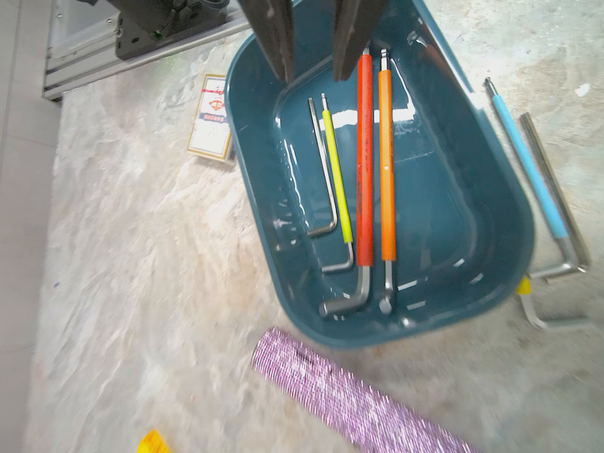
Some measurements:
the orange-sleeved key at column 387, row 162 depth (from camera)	21.7 centimetres.
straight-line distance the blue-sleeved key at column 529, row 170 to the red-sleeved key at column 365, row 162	12.0 centimetres.
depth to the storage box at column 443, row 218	20.2 centimetres.
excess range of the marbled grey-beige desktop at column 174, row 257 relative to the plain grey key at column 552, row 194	14.1 centimetres.
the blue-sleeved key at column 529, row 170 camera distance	18.1 centimetres.
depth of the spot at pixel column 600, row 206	16.7 centimetres.
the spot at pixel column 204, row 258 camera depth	30.0 centimetres.
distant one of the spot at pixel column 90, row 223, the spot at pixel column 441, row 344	The spot at pixel column 90, row 223.
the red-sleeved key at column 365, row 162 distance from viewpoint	22.2 centimetres.
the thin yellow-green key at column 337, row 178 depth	23.6 centimetres.
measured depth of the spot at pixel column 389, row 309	19.0 centimetres.
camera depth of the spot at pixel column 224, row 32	31.2 centimetres.
